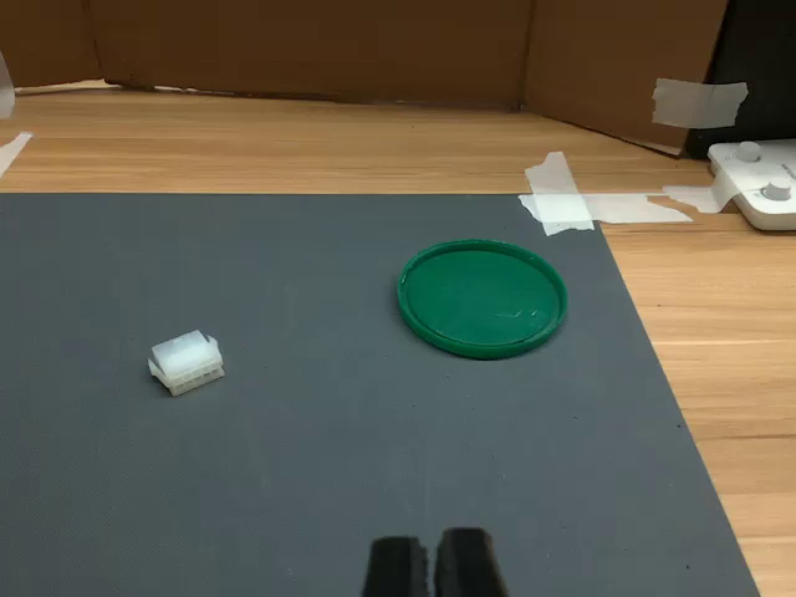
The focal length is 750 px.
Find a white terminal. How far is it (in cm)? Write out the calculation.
Pixel: (188, 362)
Edge pixels: (154, 375), (219, 350)
Size in pixels = sqrt((219 - 154)^2 + (375 - 350)^2) = 70 px
Physical size ≈ 2.9 cm
Distance = focal length * physical size / size in pixels = 750 * 2.9 / 70 = 31.1 cm
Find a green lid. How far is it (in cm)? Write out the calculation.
Pixel: (484, 296)
Edge pixels: (397, 299), (567, 299)
Size in pixels = 567 - 397 = 170 px
Physical size ≈ 8.7 cm
Distance = focal length * physical size / size in pixels = 750 * 8.7 / 170 = 38.4 cm
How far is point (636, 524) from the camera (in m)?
0.293
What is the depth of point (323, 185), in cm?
47.5
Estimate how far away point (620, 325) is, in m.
0.381
